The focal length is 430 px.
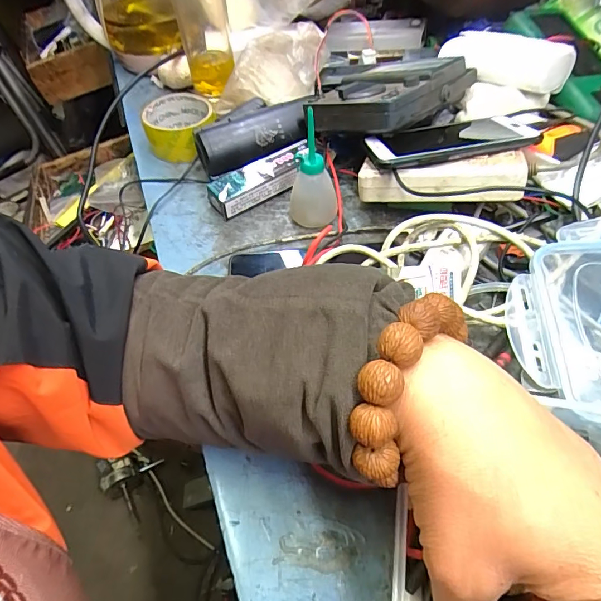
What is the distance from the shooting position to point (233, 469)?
30.2cm

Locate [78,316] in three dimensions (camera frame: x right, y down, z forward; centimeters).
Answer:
(-12.6, 0.9, 24.6)

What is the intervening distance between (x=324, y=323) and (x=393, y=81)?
353 millimetres

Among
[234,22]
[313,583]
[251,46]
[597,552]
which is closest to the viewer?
[597,552]

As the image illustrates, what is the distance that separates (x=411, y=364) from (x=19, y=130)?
1.747m

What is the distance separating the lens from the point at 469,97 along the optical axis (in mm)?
495

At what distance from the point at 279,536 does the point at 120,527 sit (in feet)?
3.044

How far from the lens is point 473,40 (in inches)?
19.84

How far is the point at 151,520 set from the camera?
1.034 metres

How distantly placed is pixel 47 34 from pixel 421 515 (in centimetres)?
136.1

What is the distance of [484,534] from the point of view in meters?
0.162

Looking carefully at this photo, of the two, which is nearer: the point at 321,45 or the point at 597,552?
the point at 597,552

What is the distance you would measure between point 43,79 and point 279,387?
115.2cm

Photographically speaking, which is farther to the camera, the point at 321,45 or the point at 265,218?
the point at 321,45

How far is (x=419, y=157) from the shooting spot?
39.1 cm

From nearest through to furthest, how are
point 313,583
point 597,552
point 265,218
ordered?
point 597,552 → point 313,583 → point 265,218

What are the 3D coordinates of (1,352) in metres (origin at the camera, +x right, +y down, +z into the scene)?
(-0.147, 0.026, 0.213)

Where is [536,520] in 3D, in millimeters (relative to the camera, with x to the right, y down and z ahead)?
(85, 79, 156)

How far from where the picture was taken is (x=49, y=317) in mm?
239

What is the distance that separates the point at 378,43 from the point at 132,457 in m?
1.011

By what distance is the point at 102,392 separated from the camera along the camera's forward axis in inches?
10.18

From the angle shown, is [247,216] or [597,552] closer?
[597,552]

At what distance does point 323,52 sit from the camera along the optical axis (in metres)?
0.603
